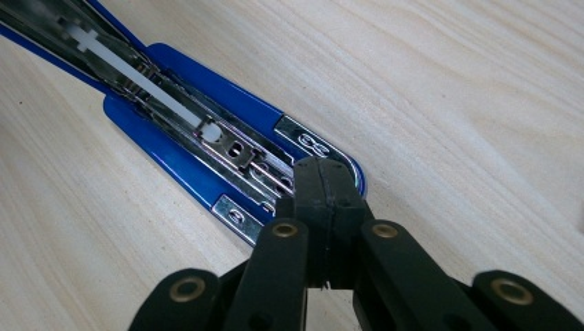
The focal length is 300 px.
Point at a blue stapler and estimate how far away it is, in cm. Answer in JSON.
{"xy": [226, 142], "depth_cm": 13.3}
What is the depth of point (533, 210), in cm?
12.8
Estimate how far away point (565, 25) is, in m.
0.145
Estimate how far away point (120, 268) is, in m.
0.141
